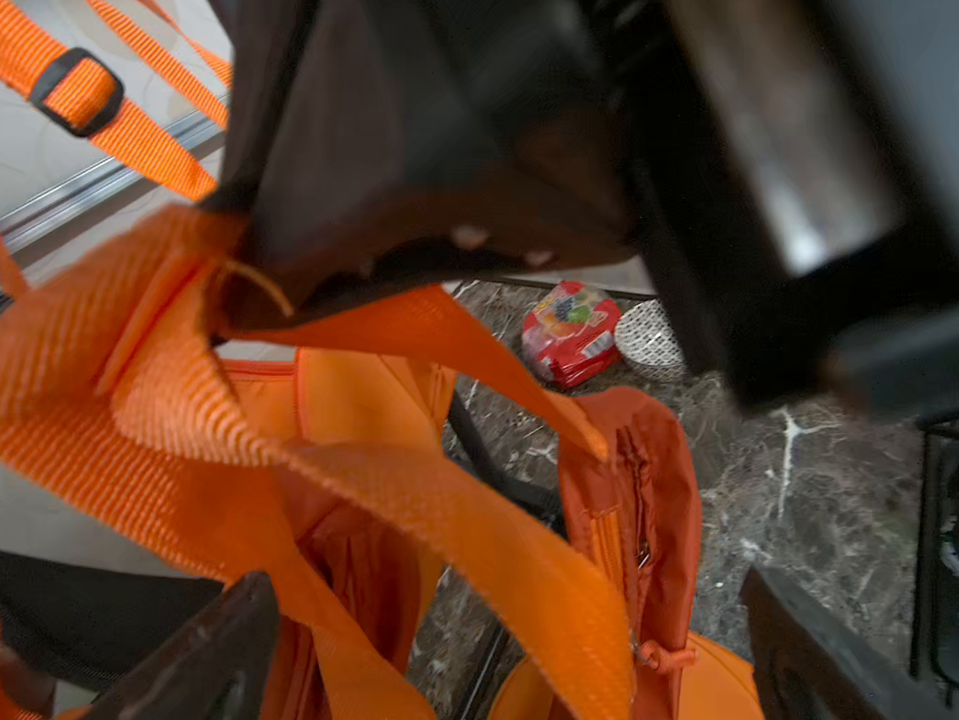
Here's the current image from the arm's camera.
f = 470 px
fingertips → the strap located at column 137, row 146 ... 237 mm
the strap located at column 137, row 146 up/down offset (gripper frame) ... 63 mm up
